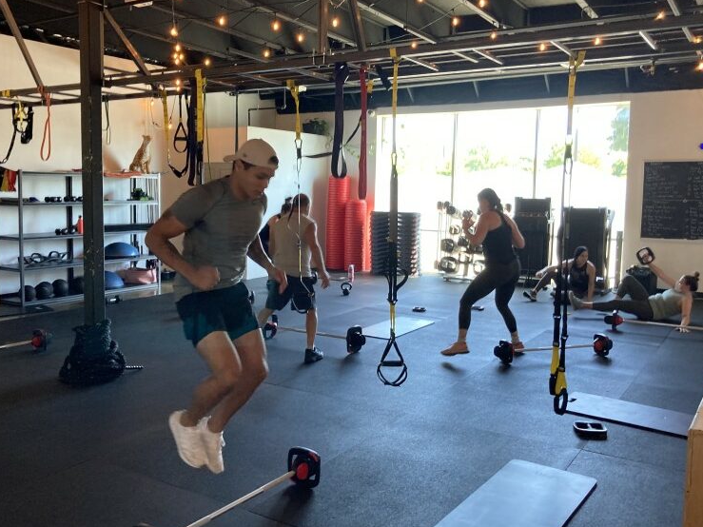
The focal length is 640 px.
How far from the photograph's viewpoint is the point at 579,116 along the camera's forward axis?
9.95m

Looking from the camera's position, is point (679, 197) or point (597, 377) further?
point (679, 197)

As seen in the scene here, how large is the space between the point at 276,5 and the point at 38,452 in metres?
5.12

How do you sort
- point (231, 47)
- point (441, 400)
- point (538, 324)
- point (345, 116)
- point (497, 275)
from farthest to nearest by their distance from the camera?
point (345, 116) > point (231, 47) > point (538, 324) > point (497, 275) > point (441, 400)

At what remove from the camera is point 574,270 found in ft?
25.3

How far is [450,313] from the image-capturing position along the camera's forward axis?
25.0 ft

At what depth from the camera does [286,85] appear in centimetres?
419

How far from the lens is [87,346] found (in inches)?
183

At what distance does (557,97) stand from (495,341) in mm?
5044

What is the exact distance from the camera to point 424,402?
4.35 metres

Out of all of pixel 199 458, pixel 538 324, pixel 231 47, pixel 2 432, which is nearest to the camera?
pixel 199 458

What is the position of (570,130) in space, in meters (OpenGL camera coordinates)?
(1.00, 0.61, -2.94)

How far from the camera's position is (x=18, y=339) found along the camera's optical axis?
19.9 ft

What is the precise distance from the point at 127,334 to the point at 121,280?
232 centimetres

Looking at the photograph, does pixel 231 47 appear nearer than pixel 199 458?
No

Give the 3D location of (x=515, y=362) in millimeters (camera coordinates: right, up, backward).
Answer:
(1368, -832, -5426)

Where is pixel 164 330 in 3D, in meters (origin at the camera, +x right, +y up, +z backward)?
(-1.91, -0.68, -6.52)

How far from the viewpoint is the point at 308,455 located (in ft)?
9.78

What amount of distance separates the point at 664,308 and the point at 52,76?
305 inches

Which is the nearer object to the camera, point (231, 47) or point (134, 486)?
point (134, 486)

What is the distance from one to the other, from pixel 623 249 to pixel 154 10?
277 inches

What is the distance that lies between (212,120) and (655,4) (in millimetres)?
6856

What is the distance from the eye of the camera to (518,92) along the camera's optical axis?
1001 centimetres
